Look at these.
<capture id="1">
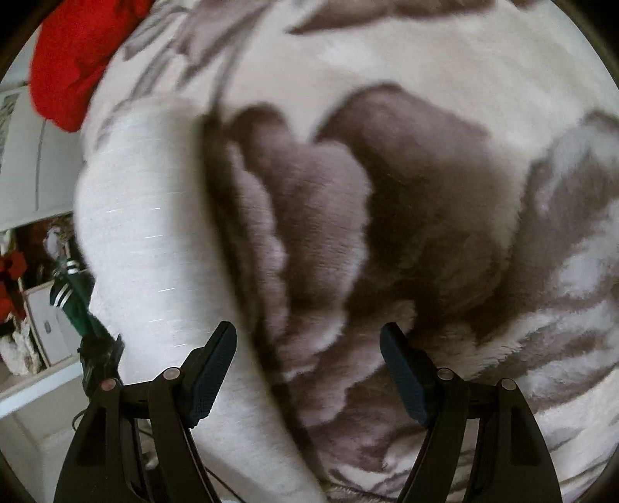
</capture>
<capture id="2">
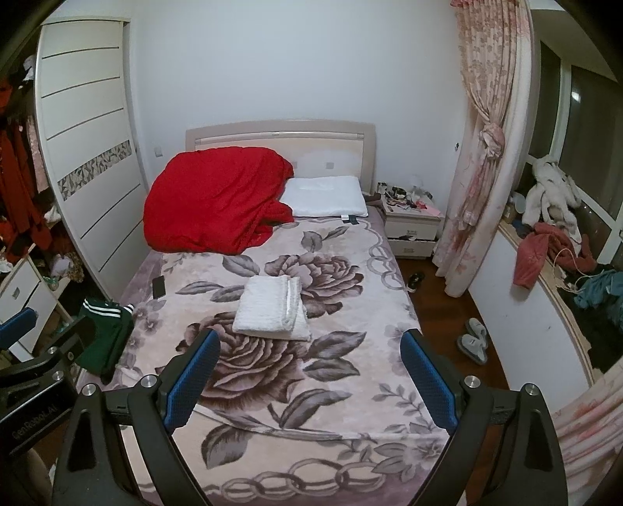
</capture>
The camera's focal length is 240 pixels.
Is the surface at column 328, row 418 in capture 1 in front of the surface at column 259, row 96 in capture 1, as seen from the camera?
Nope.
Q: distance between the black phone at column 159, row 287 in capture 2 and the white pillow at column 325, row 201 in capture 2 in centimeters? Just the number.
115.2
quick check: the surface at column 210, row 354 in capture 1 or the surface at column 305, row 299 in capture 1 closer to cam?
surface at column 210, row 354 in capture 1
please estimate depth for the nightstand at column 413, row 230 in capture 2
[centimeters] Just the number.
169.0
